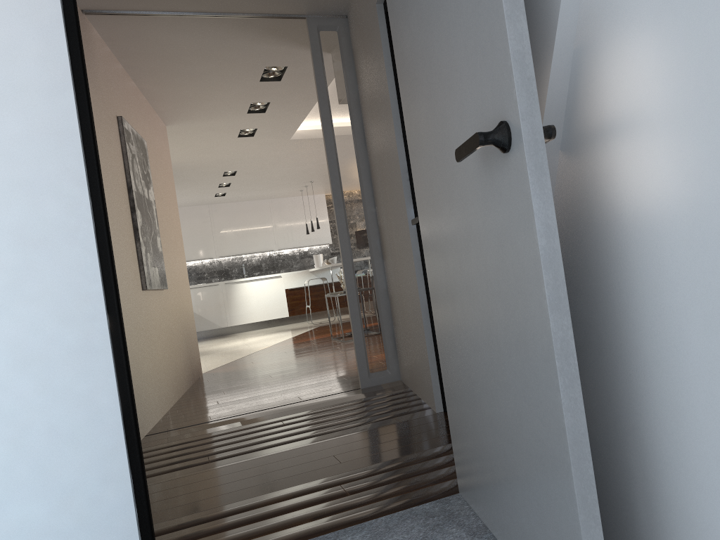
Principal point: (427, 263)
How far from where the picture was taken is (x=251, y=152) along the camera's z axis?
7898mm

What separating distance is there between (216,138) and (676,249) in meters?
6.73

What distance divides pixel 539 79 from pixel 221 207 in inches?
451

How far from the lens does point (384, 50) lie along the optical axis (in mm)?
3137

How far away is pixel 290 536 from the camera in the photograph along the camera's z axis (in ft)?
6.10

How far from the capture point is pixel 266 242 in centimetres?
1219

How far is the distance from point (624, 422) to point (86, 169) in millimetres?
1467

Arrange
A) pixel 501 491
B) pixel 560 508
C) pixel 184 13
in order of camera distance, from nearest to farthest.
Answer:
pixel 560 508, pixel 501 491, pixel 184 13

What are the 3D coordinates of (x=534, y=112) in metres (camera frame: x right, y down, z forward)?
(0.19, -0.27, 1.09)

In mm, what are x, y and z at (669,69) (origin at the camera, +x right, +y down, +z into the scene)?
(369, -298, 947)

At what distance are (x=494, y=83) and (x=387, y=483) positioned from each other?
154 centimetres

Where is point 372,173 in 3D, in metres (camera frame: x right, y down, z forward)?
(-0.37, -0.60, 4.11)

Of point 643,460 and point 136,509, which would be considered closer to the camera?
point 643,460

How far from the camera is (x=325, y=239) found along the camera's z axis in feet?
41.5

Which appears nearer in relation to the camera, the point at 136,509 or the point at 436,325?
the point at 136,509

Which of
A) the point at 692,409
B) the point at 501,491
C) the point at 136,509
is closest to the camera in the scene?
the point at 692,409

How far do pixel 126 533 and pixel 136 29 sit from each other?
3.38 m

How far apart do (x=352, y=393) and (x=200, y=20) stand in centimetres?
257

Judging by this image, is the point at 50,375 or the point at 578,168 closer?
the point at 578,168

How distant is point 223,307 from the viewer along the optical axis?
11488mm

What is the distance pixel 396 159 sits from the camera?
125 inches

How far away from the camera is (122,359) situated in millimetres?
1631

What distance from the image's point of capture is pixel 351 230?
4.15 meters
